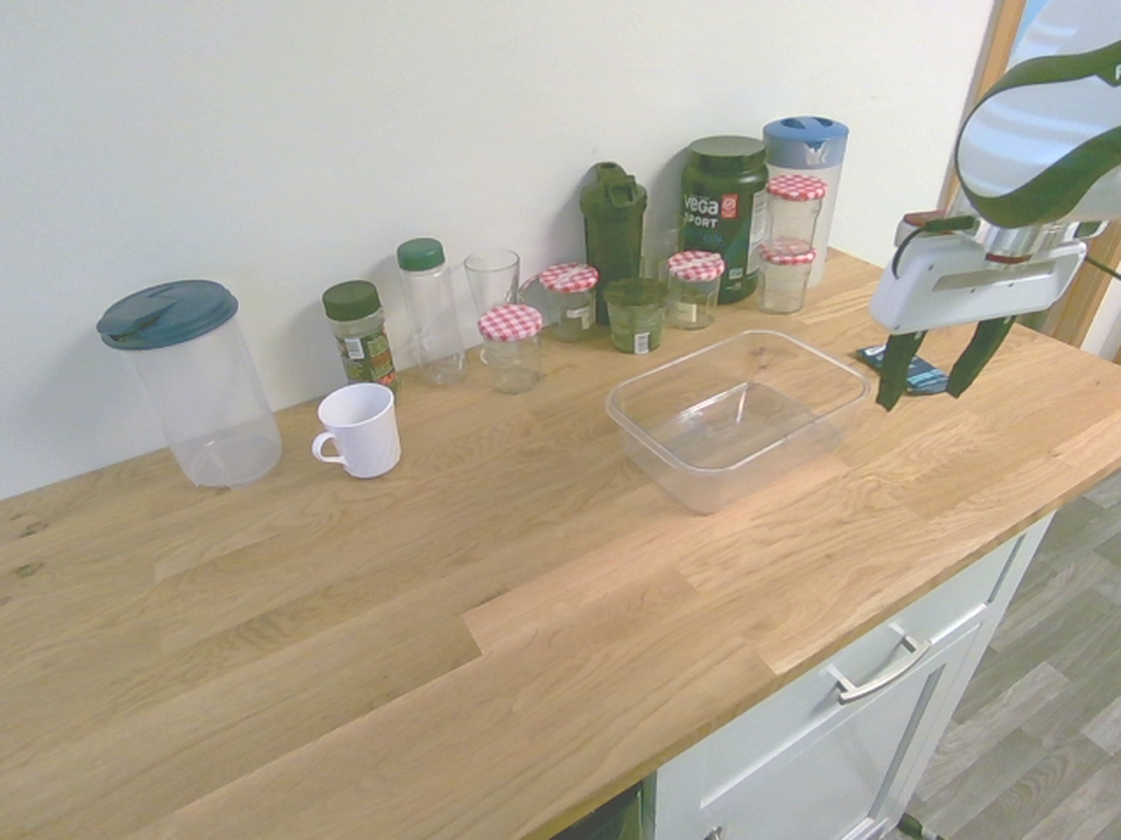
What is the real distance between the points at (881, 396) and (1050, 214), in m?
0.276
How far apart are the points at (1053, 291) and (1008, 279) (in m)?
0.066
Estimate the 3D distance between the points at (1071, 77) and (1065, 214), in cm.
7.7
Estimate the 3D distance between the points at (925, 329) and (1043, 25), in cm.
23.4
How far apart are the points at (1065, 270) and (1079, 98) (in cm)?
28.3
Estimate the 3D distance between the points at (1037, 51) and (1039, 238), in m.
0.135
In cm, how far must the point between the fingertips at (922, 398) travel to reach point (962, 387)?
4.1
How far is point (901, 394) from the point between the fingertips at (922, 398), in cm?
5.0
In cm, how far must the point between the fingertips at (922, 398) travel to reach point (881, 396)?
5.1
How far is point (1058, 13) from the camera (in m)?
0.470
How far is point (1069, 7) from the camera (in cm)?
46.4
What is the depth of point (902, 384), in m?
0.644
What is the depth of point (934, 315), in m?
0.589
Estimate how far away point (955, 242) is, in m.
0.563
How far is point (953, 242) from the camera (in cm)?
56.3
